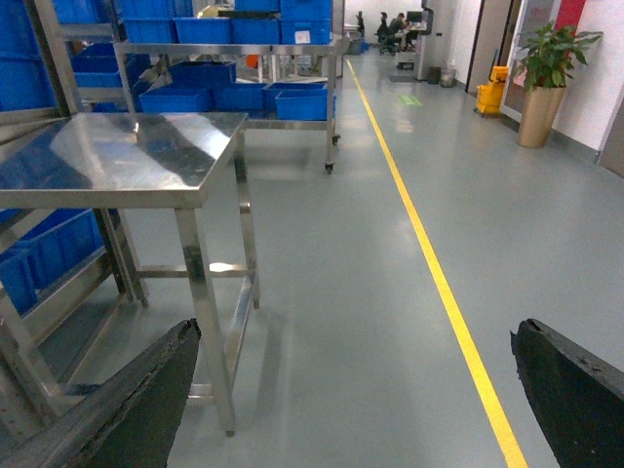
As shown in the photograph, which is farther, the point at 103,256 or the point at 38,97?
the point at 103,256

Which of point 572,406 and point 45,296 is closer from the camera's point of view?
point 572,406

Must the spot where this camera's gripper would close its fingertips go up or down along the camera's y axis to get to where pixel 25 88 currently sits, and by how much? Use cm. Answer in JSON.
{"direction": "up", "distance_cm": 46.9}

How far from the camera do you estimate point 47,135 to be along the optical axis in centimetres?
103.4

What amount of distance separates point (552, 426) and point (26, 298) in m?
1.448

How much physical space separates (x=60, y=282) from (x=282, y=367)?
802mm

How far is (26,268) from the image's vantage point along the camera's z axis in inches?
46.28

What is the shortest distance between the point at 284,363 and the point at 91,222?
0.909m

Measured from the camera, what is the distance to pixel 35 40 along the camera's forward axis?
1.144 m

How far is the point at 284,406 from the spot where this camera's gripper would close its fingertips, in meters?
1.232

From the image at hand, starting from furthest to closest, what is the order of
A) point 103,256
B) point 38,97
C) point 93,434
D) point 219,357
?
point 103,256 → point 38,97 → point 219,357 → point 93,434

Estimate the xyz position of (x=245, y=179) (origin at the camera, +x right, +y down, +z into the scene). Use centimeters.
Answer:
(-24.6, -20.7, 129.8)

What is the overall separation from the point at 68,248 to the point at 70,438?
155.4 centimetres

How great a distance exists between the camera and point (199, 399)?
121.2cm

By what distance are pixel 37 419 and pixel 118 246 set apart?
60.8 centimetres

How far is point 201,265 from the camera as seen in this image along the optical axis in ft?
2.653

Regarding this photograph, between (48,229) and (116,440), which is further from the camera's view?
(48,229)

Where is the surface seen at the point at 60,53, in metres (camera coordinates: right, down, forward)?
(-0.763, -0.560, 1.152)

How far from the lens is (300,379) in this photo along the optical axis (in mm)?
1313

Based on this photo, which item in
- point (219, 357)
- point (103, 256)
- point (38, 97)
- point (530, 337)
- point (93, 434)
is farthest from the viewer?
point (103, 256)

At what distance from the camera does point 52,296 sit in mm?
1223

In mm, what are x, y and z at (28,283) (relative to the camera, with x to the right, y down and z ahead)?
(-881, 123, 1182)

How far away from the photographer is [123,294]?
1586 millimetres

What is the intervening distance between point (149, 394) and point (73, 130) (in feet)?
4.058

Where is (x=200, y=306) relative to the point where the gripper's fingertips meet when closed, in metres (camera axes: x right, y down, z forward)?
(-0.274, 0.120, 0.768)

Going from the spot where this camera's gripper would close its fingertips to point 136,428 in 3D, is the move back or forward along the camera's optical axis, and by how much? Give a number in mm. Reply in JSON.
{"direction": "back", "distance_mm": 29}

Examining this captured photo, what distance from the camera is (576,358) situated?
0.084m
